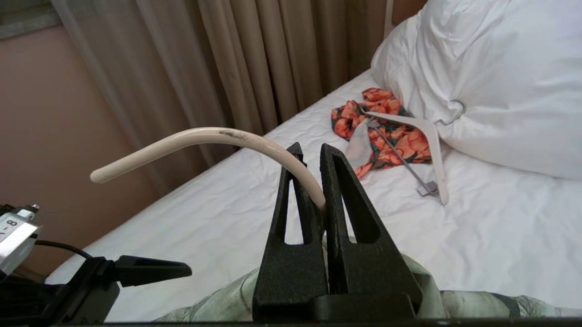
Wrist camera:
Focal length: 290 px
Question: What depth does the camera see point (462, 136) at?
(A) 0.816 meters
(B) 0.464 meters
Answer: A

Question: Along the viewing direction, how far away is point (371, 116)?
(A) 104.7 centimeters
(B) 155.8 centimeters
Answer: A

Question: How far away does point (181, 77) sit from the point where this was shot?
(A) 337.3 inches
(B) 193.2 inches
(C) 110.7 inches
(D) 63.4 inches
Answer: D

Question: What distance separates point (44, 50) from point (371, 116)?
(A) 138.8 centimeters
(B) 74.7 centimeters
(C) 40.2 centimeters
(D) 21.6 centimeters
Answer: A

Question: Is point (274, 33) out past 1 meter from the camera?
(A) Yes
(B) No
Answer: A

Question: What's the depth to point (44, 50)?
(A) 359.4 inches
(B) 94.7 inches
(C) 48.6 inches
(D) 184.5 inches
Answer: C

